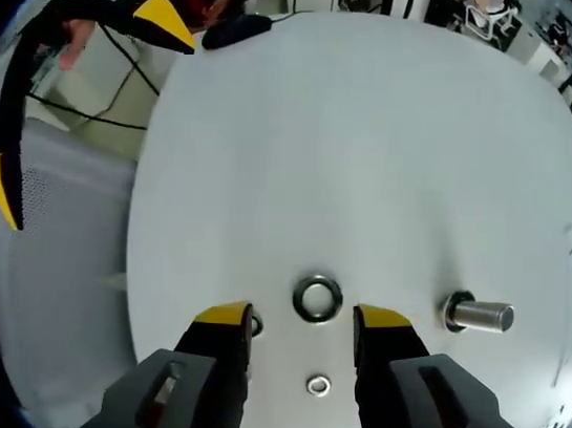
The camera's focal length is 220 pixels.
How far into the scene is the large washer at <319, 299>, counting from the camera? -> approximately 14.7 centimetres
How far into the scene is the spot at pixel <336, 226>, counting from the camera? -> approximately 16.1 centimetres
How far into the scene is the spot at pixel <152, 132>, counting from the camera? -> approximately 21.2 centimetres
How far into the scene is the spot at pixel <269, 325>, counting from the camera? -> approximately 14.5 centimetres
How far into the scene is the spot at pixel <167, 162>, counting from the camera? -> approximately 19.6 centimetres
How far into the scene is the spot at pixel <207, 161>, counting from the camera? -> approximately 19.0 centimetres
